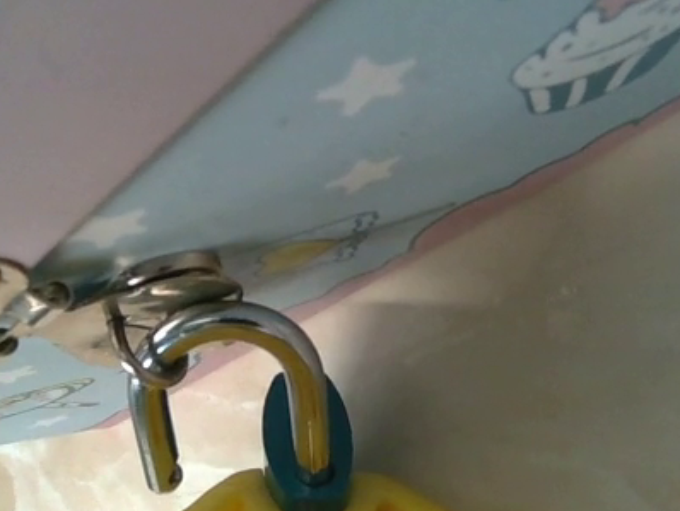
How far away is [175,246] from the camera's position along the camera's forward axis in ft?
0.222

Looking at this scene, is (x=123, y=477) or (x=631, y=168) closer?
(x=631, y=168)

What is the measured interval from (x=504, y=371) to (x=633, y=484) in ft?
0.066

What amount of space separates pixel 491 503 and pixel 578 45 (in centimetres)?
6.1

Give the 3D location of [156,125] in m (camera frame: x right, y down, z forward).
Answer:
(-0.014, -0.010, 0.049)

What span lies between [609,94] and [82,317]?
0.199ft

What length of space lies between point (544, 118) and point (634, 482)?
4.4 centimetres

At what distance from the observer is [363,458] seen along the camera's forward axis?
4.09 inches

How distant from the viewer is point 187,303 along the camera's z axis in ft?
0.248

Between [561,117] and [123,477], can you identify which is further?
[123,477]

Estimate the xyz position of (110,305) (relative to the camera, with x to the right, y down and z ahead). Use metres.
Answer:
(-0.025, 0.005, 0.071)

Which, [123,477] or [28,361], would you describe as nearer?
[28,361]

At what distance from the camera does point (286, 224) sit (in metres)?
0.073

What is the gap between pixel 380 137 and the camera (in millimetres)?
62

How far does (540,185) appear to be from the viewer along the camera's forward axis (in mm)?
87

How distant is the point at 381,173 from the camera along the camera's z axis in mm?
69

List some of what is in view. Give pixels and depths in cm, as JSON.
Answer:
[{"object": "padlock", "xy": [308, 448], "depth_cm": 8.1}]

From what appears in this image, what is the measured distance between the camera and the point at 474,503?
92 mm
